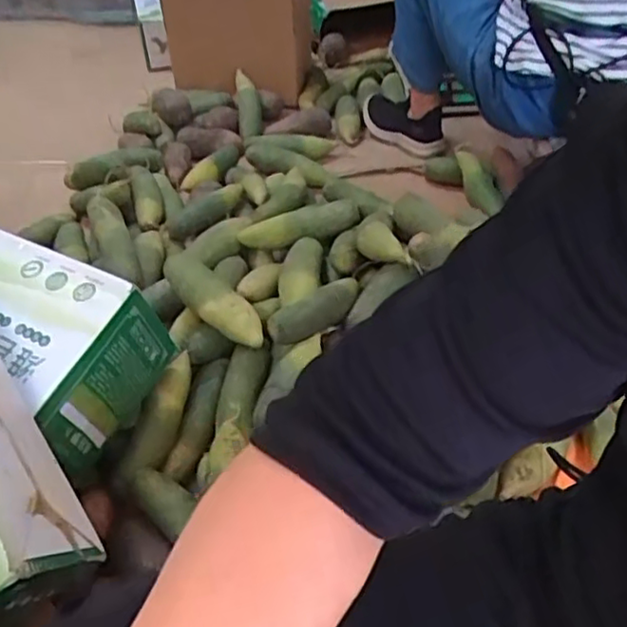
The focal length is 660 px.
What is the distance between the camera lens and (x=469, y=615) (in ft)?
1.14

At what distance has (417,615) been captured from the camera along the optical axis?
0.33 m

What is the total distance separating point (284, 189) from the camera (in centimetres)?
124.5

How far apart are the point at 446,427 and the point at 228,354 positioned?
0.70 m

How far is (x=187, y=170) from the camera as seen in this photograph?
4.753 ft

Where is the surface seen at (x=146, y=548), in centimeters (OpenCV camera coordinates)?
(-18.7, 26.3, 73.9)

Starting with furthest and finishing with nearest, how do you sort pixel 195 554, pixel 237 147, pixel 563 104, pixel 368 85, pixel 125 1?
pixel 125 1
pixel 368 85
pixel 237 147
pixel 563 104
pixel 195 554

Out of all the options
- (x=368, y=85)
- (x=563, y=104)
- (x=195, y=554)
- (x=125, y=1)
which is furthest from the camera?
(x=125, y=1)

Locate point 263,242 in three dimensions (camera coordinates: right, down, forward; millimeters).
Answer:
(-85, -120, 1125)

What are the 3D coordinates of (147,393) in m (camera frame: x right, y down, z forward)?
(-0.219, 0.106, 0.871)

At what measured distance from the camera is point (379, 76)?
6.018ft

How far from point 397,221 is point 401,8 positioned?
56.7 centimetres

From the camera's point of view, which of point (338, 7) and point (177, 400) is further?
point (338, 7)

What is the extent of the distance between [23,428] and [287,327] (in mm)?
369

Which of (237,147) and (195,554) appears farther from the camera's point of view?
(237,147)

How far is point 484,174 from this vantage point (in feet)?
4.06

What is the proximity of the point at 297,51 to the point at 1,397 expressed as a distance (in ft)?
4.97

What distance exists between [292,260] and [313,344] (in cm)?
18.0

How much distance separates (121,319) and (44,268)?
134mm

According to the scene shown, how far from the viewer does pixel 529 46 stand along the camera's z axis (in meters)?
1.11

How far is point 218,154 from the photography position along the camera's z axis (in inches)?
58.32

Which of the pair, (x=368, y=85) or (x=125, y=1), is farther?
(x=125, y=1)

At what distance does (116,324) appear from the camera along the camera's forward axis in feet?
2.46
